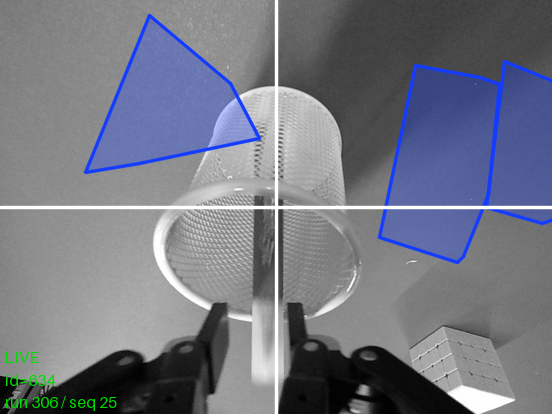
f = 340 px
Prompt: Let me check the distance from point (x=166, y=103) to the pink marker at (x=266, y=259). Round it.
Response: The distance is about 12 centimetres.

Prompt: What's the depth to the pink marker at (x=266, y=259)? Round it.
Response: 15 centimetres from the camera.

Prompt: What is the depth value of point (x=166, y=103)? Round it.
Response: It's roughly 20 centimetres from the lens.

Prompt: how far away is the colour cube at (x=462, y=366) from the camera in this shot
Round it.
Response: That's 31 centimetres.

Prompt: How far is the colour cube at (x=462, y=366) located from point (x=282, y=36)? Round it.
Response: Estimated: 32 centimetres.

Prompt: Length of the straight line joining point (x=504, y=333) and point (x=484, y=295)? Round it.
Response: Straight line: 8 centimetres.

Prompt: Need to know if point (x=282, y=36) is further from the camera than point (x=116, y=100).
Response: Nope.

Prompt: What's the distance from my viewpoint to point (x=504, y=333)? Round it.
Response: About 34 centimetres.

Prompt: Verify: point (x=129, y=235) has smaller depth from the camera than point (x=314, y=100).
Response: Nope.

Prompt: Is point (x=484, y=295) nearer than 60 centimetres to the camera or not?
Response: Yep.

